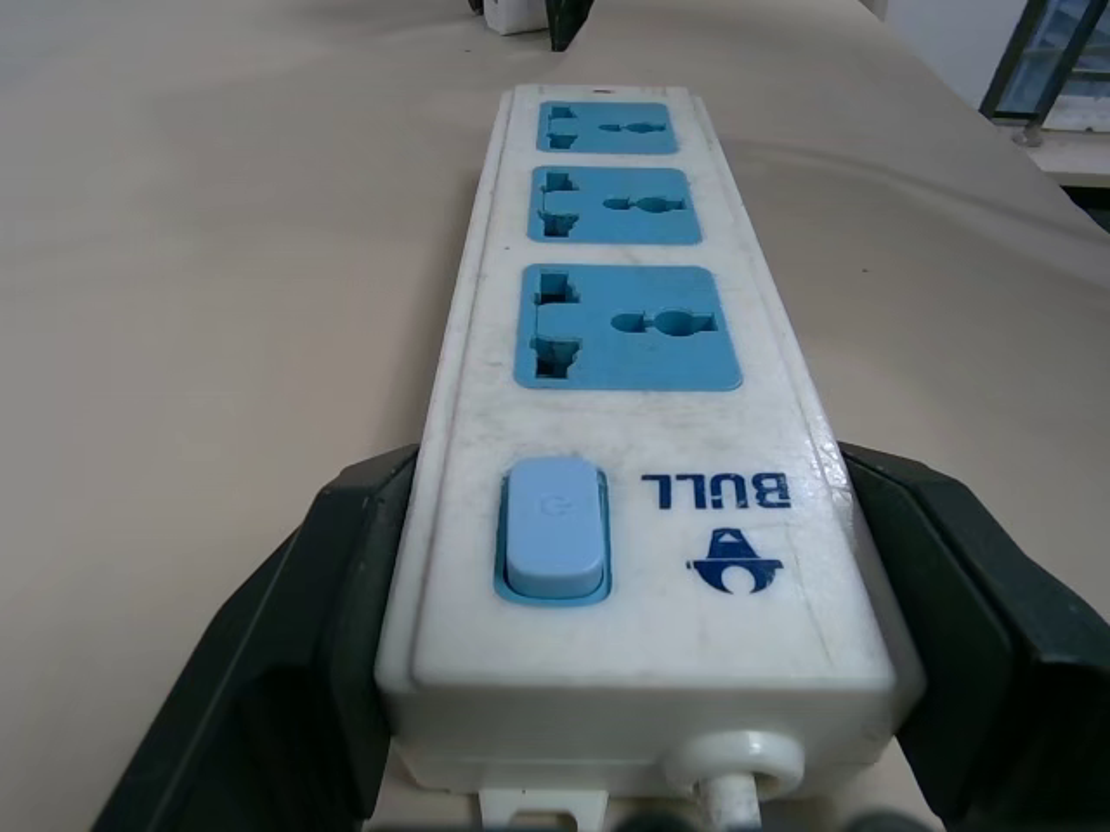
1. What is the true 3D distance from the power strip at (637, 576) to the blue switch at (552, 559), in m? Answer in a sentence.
A string stretched from the power strip at (637, 576) to the blue switch at (552, 559) would measure 0.010 metres.
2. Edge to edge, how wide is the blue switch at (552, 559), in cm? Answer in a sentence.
The blue switch at (552, 559) is approximately 1.1 centimetres in width.
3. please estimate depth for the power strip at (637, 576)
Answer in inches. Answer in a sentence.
The range from the camera to the power strip at (637, 576) is 2.9 inches.
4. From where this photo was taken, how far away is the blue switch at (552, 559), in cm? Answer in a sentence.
The blue switch at (552, 559) appears at a camera distance of 7.2 centimetres.
